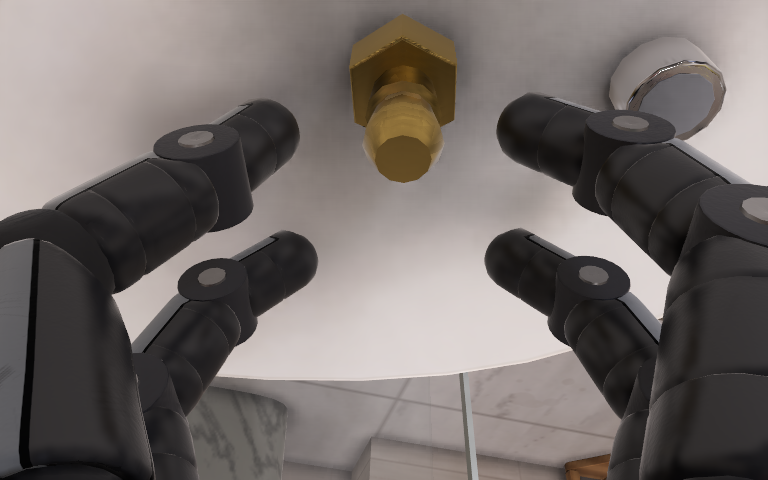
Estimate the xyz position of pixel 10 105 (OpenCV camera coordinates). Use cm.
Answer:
(-10.7, -3.9, 15.5)

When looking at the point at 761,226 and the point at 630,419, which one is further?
the point at 630,419

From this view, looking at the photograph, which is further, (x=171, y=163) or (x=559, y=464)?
(x=559, y=464)

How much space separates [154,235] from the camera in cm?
8.9

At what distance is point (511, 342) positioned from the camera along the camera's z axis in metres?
0.223

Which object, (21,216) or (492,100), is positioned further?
(492,100)

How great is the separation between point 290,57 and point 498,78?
5.6 cm

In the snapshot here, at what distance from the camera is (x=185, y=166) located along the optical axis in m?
0.096

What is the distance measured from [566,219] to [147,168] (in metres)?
0.132

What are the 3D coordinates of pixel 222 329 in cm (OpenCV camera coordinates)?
(-3.6, 2.0, 12.0)

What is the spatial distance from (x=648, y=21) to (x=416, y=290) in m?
0.114

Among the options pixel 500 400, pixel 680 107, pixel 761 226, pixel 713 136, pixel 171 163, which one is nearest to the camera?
pixel 761 226

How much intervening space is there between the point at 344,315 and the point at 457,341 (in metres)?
0.049

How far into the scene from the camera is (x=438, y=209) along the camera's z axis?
0.176 metres

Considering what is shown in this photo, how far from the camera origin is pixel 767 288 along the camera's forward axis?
6.0 cm

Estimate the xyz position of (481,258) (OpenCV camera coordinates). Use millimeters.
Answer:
(35, 7, 191)

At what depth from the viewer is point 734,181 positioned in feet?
0.274

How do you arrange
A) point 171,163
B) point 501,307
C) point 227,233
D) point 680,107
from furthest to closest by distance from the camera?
point 501,307
point 227,233
point 680,107
point 171,163

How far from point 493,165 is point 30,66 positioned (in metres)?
0.133

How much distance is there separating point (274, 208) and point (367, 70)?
0.066m

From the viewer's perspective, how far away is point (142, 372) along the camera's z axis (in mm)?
103

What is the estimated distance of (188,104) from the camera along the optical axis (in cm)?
15.3

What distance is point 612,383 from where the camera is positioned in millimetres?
105
